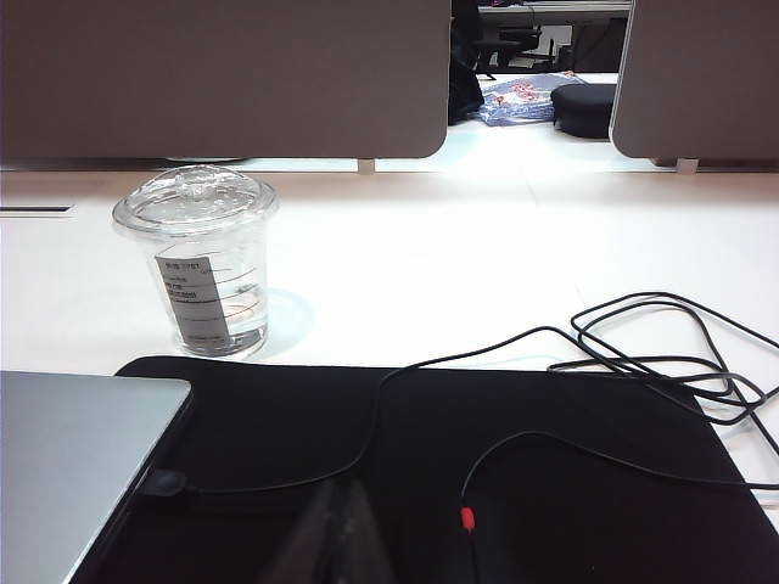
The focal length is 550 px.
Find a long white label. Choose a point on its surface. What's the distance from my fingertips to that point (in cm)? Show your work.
Where the fingertips would meet: at (344, 505), depth: about 9.6 cm
Long white label: at (188, 276), depth: about 33.0 cm
Ahead = object depth - fingertip depth = 33.0 - 9.6 = 23.4 cm
Right of the fingertips: about -11.5 cm
Down from the fingertips: about -4.5 cm
Distance = sqrt(ahead^2 + right^2 + down^2) = sqrt(23.4^2 + (-11.5)^2 + (-4.5)^2) = 26.5 cm
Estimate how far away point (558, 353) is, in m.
0.379
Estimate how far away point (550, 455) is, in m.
0.291
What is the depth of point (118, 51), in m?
0.645
